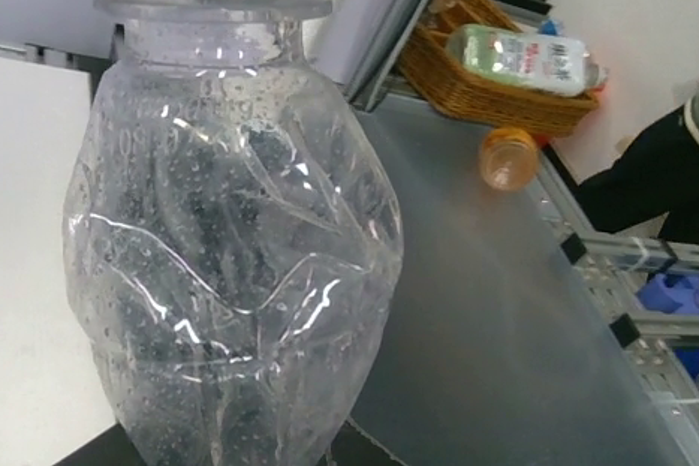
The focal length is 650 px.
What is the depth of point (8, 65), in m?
0.614
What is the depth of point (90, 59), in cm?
68.9
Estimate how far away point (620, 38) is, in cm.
229.0
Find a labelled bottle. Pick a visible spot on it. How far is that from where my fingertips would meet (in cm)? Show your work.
Where the fingertips would meet: at (252, 380), depth ≈ 14.9 cm
Labelled bottle: at (520, 56), depth ≈ 83.3 cm
Ahead = object depth - fingertip depth = 83.3 - 14.9 = 68.4 cm
Right of the fingertips ≈ 32.2 cm
Down from the fingertips ≈ -34.0 cm
Straight-line distance = sqrt(ahead^2 + right^2 + down^2) = sqrt(68.4^2 + 32.2^2 + (-34.0)^2) = 82.9 cm
